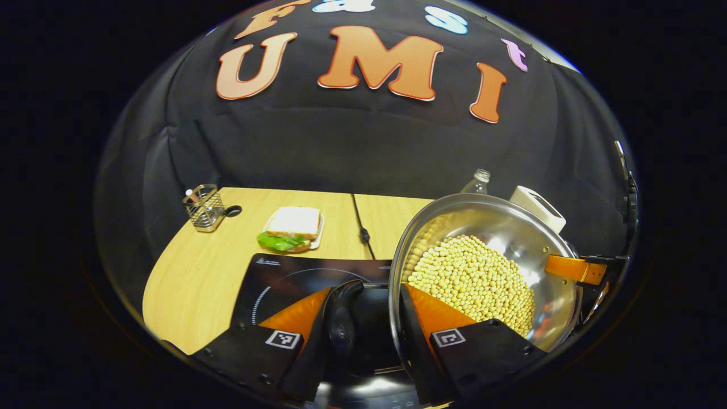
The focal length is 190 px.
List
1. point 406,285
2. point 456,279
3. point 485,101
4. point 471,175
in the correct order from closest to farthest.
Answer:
point 406,285 → point 456,279 → point 485,101 → point 471,175

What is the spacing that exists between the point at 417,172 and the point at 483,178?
355 millimetres

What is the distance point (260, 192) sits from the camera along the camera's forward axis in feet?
1.771

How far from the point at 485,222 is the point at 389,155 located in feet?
1.432

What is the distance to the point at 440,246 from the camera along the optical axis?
0.628 ft

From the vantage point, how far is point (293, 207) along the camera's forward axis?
42.2 centimetres

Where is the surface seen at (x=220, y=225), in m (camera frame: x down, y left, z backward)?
(0.059, 0.380, -0.370)

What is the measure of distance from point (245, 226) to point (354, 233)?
10.99 inches

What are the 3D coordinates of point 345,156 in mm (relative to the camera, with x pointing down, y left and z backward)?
(-180, 57, -559)

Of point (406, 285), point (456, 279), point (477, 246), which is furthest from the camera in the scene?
point (477, 246)

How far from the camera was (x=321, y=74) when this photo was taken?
1.284 ft

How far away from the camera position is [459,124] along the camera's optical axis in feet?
1.664

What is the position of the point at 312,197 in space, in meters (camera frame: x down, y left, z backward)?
(-0.028, 0.153, -0.531)

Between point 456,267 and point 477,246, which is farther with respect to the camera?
point 477,246

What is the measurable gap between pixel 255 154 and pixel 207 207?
290 millimetres

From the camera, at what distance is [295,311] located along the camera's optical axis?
0.294 ft

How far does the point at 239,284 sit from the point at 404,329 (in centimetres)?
31.3

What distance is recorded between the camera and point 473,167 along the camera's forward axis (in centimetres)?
61.4

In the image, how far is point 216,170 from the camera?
548 millimetres

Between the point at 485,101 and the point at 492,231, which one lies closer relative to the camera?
the point at 492,231

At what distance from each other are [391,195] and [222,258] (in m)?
0.581

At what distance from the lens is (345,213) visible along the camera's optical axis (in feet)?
1.555
